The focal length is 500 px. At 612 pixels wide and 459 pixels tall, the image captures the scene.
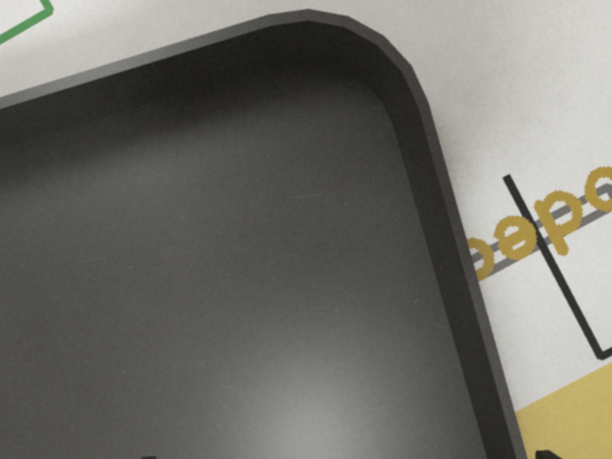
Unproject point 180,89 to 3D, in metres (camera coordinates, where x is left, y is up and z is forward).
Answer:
(0.052, 0.058, 0.206)

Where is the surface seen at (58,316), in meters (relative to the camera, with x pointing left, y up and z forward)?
(0.109, -0.038, 0.218)

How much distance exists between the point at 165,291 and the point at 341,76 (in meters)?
0.120

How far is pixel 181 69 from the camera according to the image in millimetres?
182

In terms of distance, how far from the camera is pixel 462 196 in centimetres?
21.8

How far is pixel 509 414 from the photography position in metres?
0.173

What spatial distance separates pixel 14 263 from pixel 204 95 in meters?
0.111

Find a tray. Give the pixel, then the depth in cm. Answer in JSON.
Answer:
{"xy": [192, 265], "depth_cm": 21.7}

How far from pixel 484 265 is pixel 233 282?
0.362 feet

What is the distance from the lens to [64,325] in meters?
0.218

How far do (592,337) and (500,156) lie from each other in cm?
9.0

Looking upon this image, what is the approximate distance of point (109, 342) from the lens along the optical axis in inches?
8.62

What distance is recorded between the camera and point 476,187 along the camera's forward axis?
21.8 centimetres

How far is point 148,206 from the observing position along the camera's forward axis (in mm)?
215

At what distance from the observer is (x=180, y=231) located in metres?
0.216
